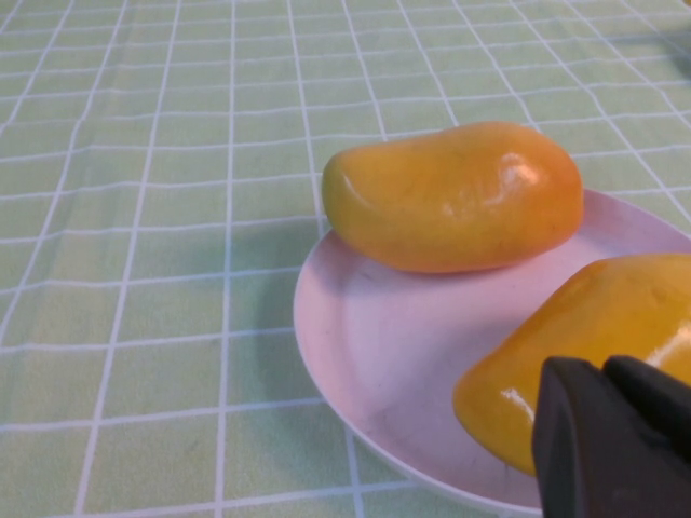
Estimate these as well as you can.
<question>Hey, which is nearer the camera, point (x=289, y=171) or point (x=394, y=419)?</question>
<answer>point (x=394, y=419)</answer>
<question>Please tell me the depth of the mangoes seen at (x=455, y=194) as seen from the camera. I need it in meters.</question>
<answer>0.265</answer>
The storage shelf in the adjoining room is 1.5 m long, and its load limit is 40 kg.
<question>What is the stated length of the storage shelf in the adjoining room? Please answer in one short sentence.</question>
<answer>The storage shelf is stated to be 1.5 m long.</answer>
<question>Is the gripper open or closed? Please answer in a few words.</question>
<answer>Closed or nearly closed.</answer>
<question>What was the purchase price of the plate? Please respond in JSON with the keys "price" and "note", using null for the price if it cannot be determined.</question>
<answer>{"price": null, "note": "The purchase price of the plate cannot be determined from the photo."}</answer>
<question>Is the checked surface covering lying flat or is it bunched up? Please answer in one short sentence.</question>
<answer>The checked surface covering is lying flat.</answer>
